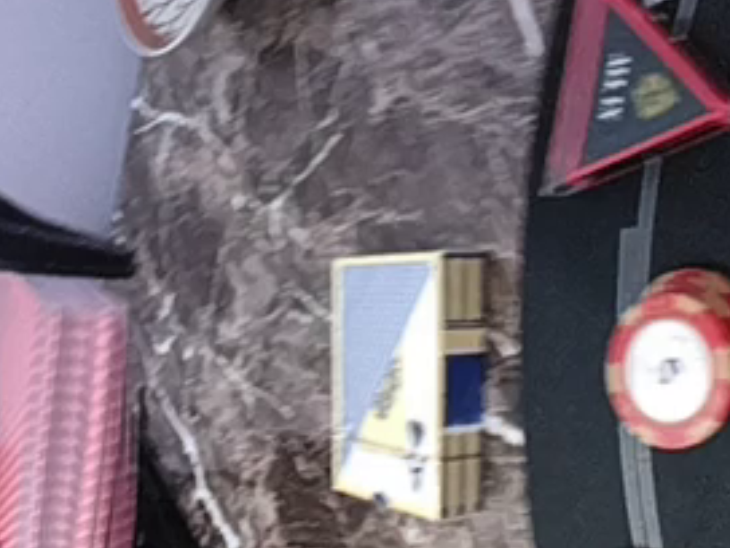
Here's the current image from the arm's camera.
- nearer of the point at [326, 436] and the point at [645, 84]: point at [645, 84]
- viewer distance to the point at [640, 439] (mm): 251
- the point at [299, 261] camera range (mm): 419
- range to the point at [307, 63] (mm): 414
